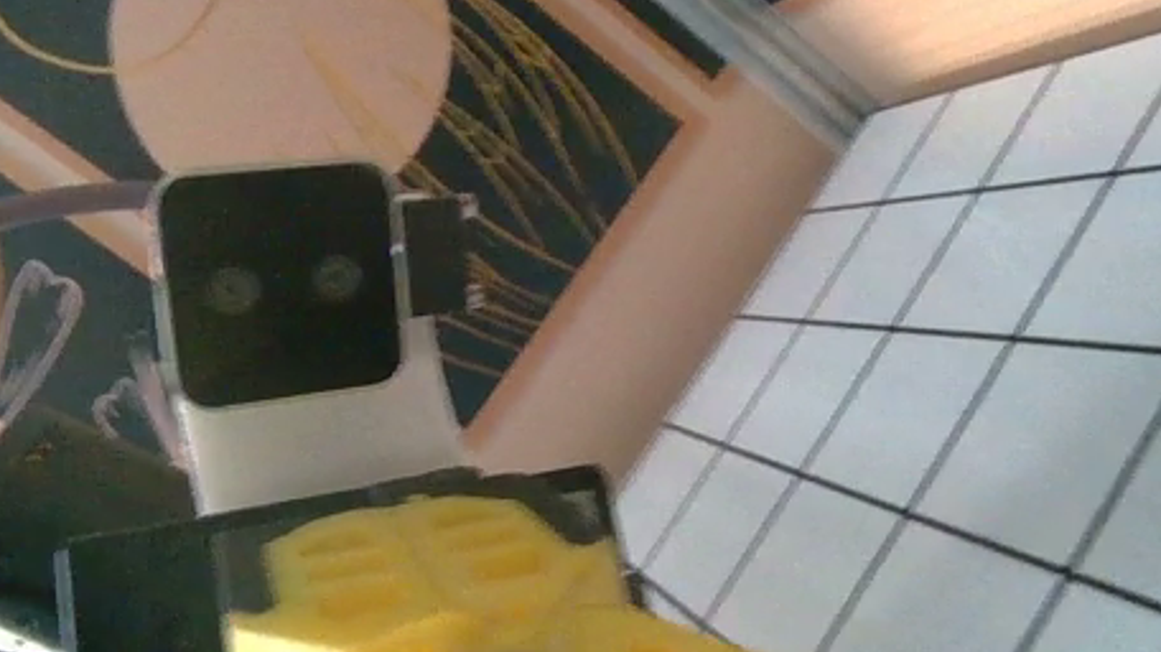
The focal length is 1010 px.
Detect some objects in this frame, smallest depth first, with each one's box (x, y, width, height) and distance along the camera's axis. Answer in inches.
- black plastic part: [153, 163, 249, 247]; 7.0 in
- black and white camera: [150, 163, 321, 351]; 7.0 in
- black plastic part: [402, 196, 69, 120]; 7.6 in

